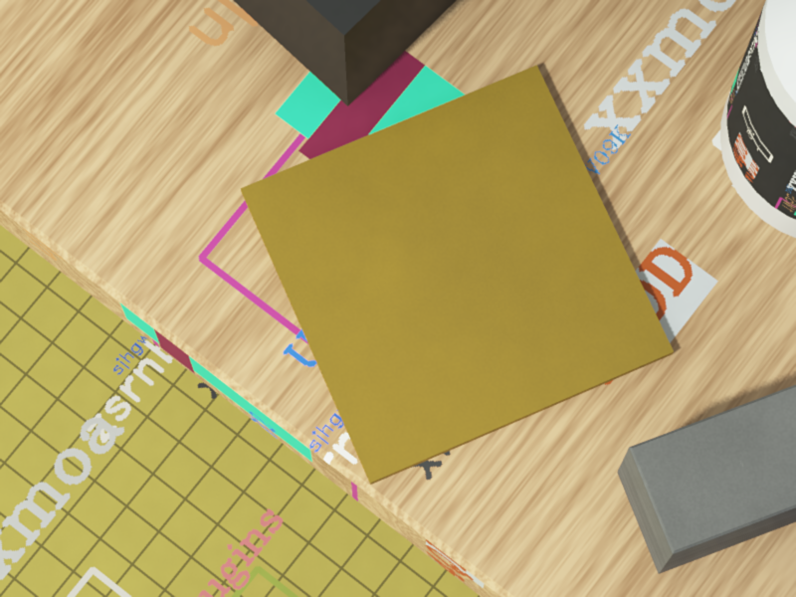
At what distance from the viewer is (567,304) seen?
2.289 feet

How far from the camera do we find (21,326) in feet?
4.355

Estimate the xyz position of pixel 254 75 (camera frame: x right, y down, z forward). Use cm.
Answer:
(-4.1, -6.3, 71.7)

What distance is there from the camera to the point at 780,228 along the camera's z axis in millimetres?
704

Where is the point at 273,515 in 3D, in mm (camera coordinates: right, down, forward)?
(-64, 112, 1303)

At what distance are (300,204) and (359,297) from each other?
0.031 meters

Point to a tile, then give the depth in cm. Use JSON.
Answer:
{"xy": [455, 274], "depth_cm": 70.0}

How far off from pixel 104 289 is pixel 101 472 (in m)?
0.616

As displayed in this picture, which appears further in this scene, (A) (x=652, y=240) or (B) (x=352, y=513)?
(B) (x=352, y=513)

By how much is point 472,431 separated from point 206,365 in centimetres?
7.5

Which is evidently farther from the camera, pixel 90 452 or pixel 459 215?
pixel 90 452

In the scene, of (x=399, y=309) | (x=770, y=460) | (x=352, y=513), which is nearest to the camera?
(x=770, y=460)

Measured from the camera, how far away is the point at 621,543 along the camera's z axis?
0.685 meters

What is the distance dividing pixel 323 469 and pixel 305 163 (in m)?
0.085

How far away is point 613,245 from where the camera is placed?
0.702 metres

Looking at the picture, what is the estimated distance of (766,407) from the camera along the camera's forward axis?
0.656 m

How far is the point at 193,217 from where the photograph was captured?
70.7cm

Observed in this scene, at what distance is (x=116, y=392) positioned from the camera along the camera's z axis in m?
1.319
